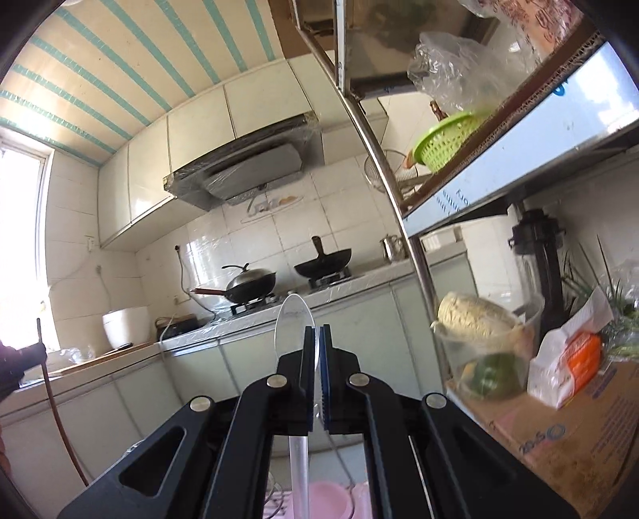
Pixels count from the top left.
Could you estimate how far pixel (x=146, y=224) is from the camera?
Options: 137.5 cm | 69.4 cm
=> 137.5 cm
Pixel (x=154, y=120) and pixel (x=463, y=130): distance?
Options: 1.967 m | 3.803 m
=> 1.967 m
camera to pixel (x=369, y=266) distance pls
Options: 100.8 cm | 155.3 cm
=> 155.3 cm
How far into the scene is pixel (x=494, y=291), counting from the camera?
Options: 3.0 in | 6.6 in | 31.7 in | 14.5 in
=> 31.7 in
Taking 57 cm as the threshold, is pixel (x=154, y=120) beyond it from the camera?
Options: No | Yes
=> Yes
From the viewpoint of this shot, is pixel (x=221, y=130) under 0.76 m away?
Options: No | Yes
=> No
